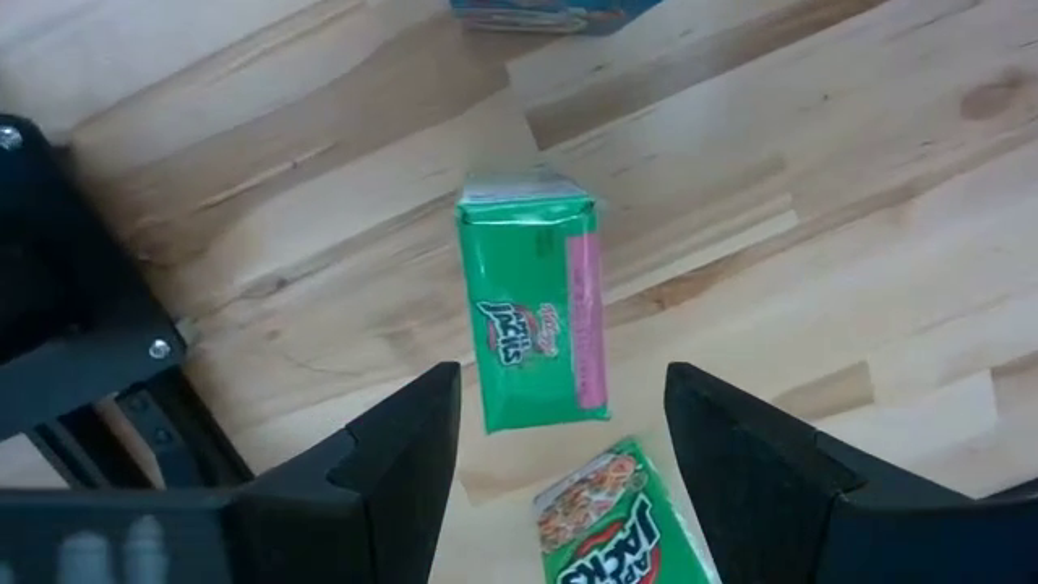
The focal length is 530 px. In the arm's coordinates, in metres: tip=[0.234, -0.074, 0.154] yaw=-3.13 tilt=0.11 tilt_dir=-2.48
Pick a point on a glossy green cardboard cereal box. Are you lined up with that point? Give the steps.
Glossy green cardboard cereal box: pixel (527, 221)
Spot straight below the gripper: (544, 322)
Error right in the picture ≈ -0.005 m
Error up in the picture ≈ 0.029 m
Picture right, in the arm's axes = (cos(yaw), sin(yaw)) = (cos(-3.13), sin(-3.13)) = (-1.000, -0.012)
Picture up, in the arm's axes = (-sin(yaw), cos(yaw)) = (0.012, -1.000)
Move = error right · picture right + error up · picture up = -0.005 · (-1.000, -0.012) + 0.029 · (0.012, -1.000) = (0.005, -0.029) m
New position = tip + move = (0.234, -0.074) + (0.005, -0.029) = (0.239, -0.103) m
Distance to move = √(0.005² + (-0.029)²) = 0.029 m
Lined up (within 0.02 m)? 0.029 ≥ 0.02, so no
